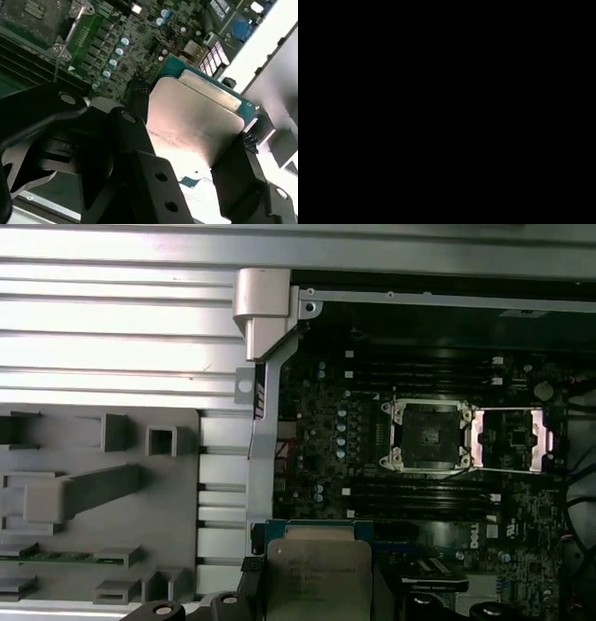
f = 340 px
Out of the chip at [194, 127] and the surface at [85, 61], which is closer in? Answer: chip at [194, 127]
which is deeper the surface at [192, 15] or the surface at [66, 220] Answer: surface at [66, 220]
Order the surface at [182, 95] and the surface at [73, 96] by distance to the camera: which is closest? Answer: surface at [73, 96]
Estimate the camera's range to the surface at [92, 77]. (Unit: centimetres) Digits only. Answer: 37.9
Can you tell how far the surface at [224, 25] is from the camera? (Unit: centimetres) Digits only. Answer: 24.5
